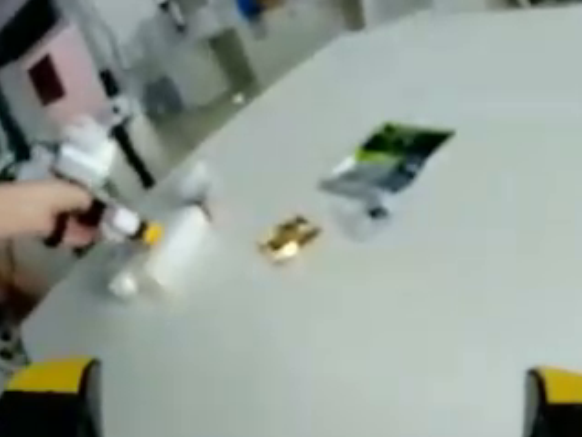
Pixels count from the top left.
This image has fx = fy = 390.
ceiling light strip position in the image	no ceiling light strip in this image
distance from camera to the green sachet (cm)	46.8
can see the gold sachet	yes
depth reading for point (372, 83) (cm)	70.5
